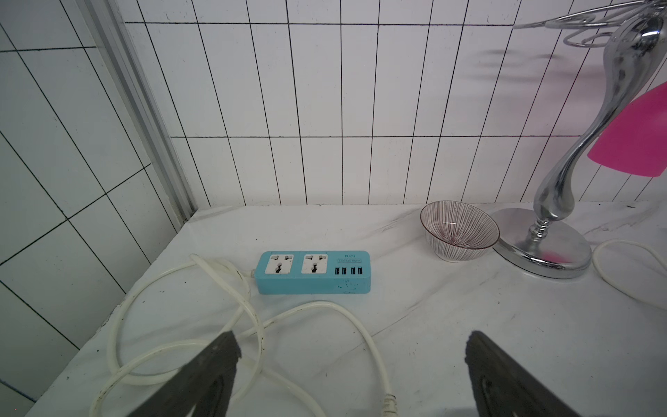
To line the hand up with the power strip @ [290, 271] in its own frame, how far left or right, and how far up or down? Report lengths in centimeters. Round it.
7 left; 12 down

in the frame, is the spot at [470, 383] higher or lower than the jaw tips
lower

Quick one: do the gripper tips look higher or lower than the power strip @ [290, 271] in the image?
lower

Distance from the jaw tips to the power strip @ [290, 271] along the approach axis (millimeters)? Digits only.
179

